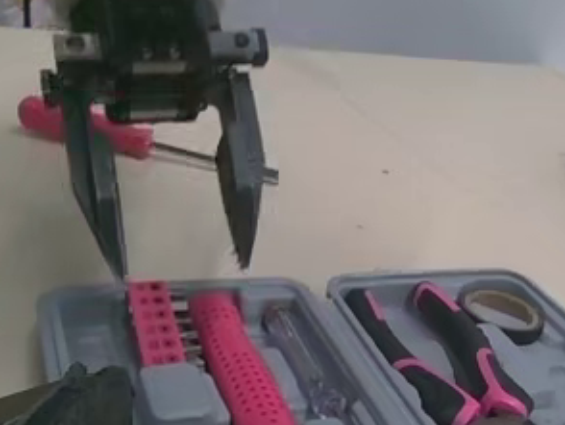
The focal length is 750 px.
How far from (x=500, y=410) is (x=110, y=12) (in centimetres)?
20.6

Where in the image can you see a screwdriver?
[52,114]

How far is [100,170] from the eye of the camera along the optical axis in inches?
11.99

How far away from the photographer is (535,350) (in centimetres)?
36.2

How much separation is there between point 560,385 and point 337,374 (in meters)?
0.109

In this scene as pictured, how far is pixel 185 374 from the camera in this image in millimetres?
283

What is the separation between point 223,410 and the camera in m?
0.274

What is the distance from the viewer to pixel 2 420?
75mm

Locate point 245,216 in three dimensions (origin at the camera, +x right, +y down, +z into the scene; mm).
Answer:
(-15, 2, 315)

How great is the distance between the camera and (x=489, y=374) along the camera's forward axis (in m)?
0.313

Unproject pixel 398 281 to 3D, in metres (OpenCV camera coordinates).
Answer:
(0.059, 0.035, 0.380)

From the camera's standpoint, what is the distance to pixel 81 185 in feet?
1.003

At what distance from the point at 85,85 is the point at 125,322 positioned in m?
0.096

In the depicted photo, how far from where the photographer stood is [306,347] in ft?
1.065
